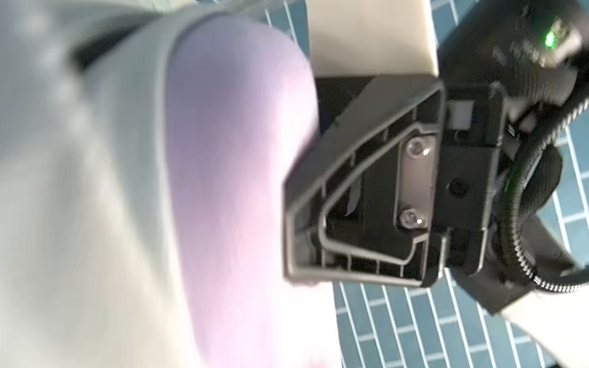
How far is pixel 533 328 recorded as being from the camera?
24.0cm

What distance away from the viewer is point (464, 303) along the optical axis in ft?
2.259

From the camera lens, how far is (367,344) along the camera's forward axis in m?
0.738

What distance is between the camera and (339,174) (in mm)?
100

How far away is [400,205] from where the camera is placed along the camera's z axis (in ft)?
0.366

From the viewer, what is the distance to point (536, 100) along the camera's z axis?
6.68 inches

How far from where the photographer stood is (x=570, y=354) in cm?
24.7
